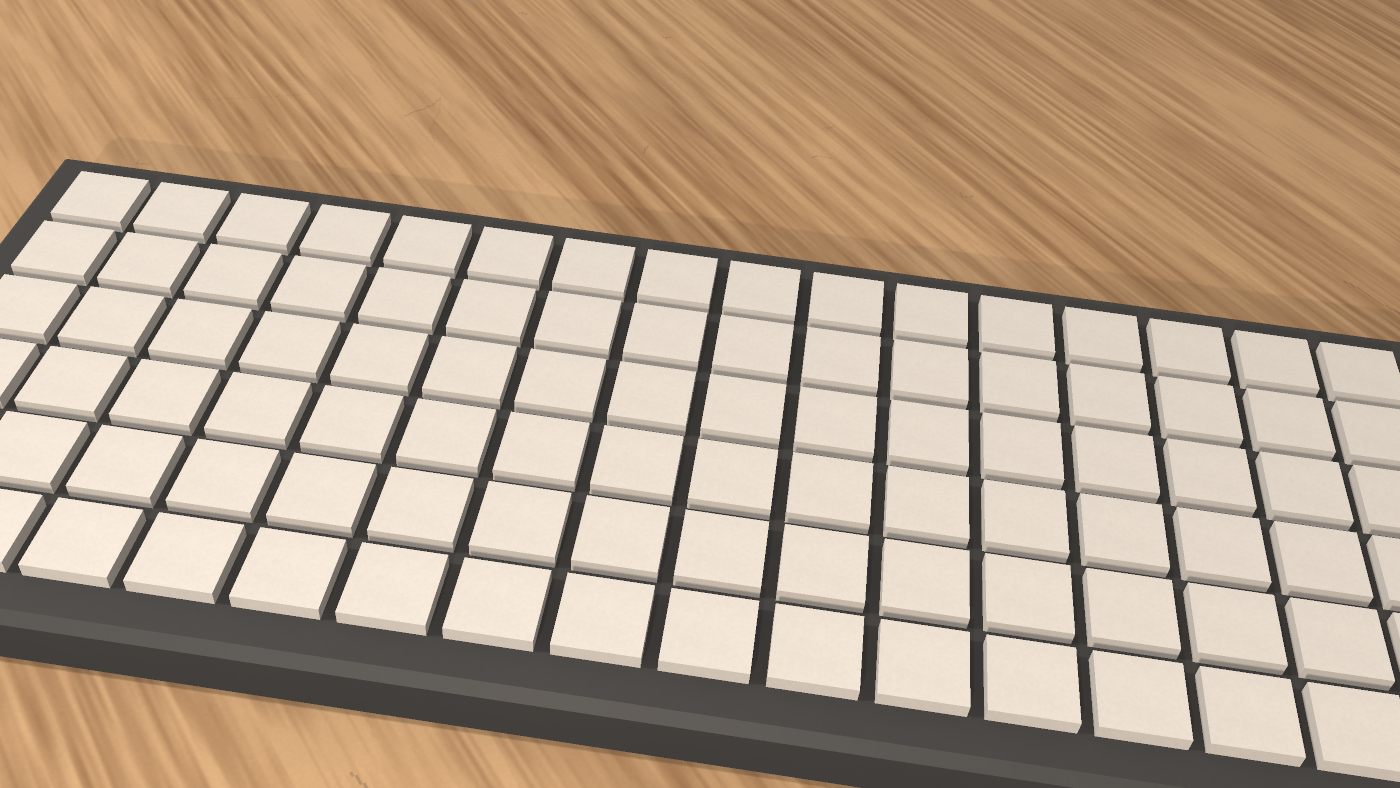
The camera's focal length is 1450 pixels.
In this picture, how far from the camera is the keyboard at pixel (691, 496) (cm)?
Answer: 27.8
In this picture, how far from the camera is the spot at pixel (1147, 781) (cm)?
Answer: 24.3
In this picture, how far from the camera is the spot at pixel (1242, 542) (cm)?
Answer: 27.9
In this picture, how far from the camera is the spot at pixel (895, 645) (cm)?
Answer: 25.6
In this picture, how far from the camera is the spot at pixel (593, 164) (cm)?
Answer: 38.1
